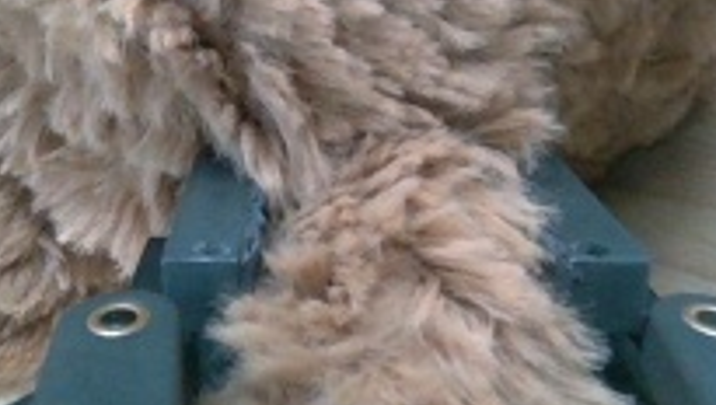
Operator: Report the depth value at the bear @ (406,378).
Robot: 6.6 cm.
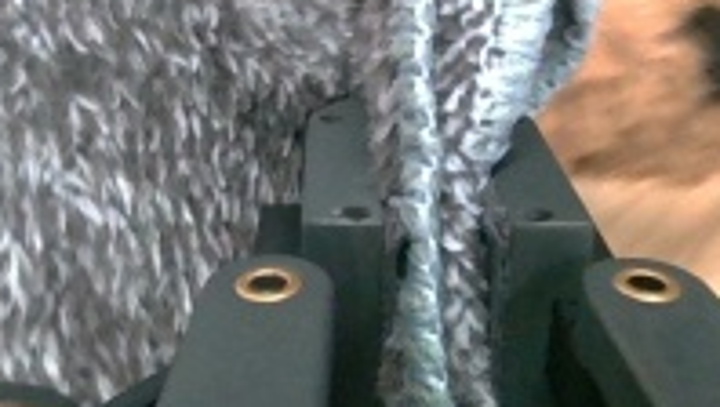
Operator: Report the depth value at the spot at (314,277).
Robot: 7.5 cm.
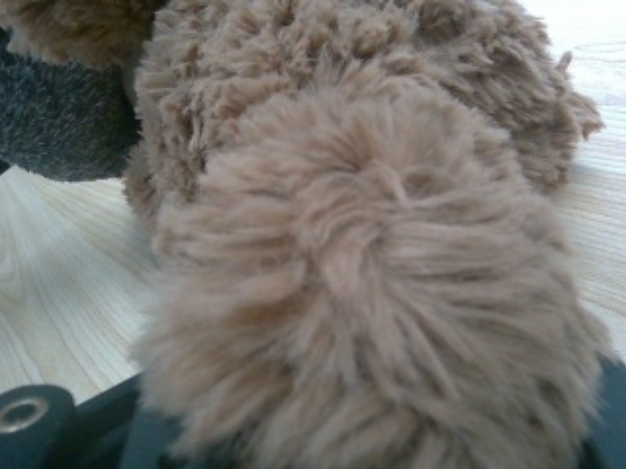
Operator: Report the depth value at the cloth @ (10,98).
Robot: 17.8 cm.
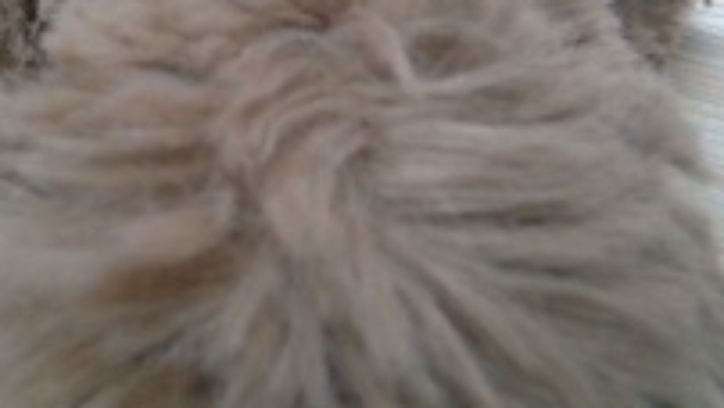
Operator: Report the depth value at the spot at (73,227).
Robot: 6.1 cm.
